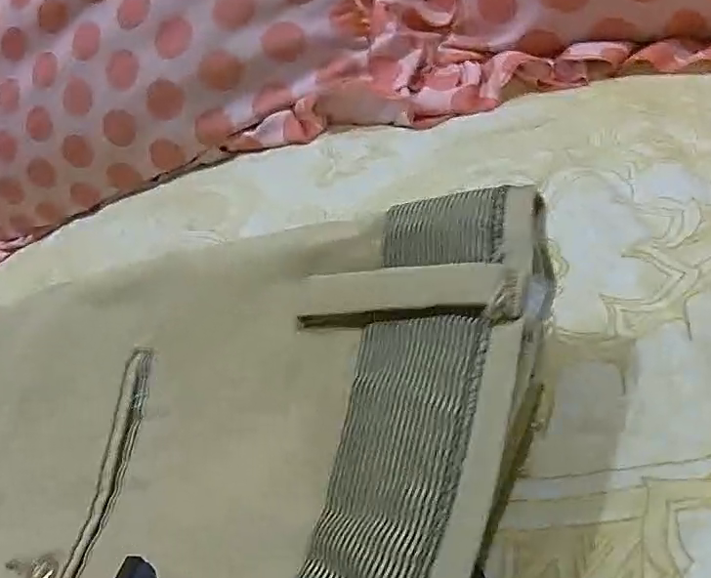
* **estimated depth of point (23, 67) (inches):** 15.2
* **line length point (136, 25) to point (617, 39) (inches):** 11.4
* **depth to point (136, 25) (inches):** 14.0
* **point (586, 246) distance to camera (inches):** 7.1
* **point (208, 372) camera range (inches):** 6.2
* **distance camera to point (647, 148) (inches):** 8.6
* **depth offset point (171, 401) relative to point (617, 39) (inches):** -5.0
